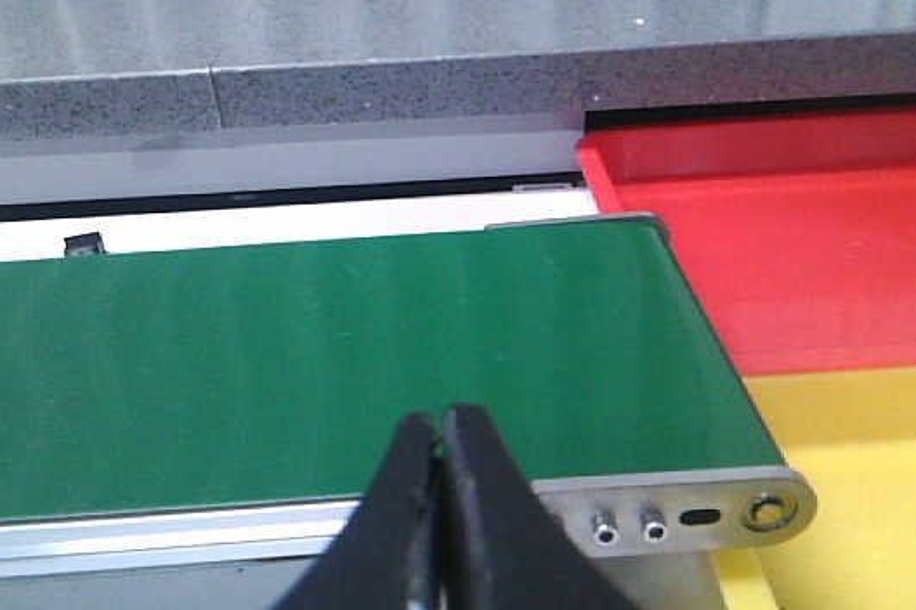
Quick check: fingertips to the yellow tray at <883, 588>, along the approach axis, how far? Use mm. 128 millimeters more.
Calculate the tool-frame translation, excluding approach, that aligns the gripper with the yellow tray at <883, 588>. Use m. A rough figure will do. The gripper should go 0.14 meters to the right and 0.13 meters down.
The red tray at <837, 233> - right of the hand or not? yes
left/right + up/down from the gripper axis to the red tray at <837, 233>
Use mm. In gripper coordinates, pointing the fingers straight at the red tray at <837, 233> calls for a shift of 218 millimeters to the right and 93 millimeters down.
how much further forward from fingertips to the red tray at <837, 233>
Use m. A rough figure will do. 0.36 meters or so.
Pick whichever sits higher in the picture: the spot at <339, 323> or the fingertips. In the picture, the spot at <339, 323> appears higher than the fingertips.
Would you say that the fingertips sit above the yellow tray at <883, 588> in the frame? Yes.
